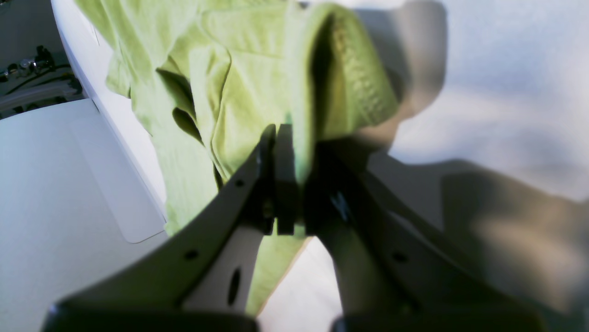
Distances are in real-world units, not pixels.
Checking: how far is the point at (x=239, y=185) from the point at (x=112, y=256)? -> 77.0 centimeters
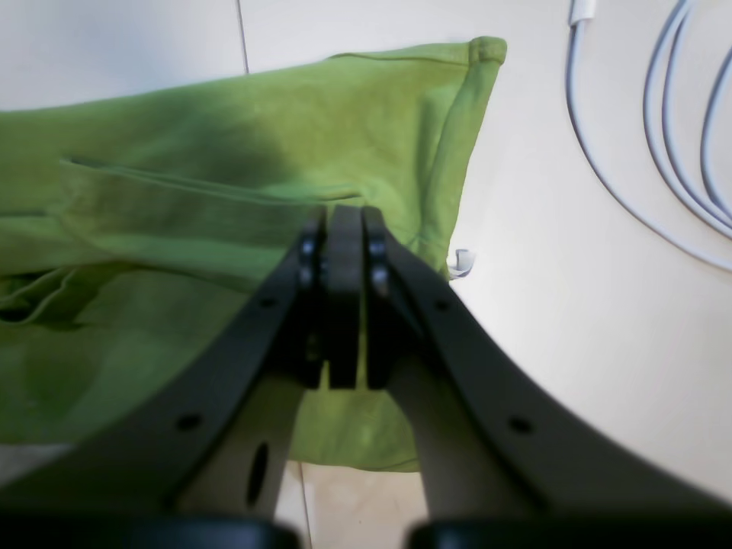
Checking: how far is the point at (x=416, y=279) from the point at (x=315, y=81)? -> 12.0 centimeters
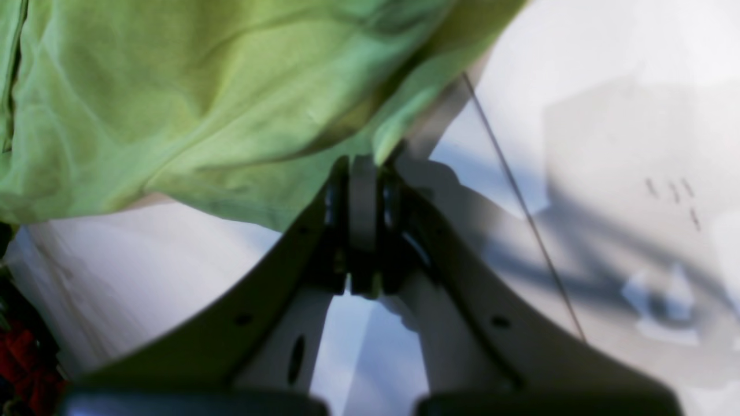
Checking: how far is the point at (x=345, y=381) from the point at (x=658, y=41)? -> 19.7 centimeters
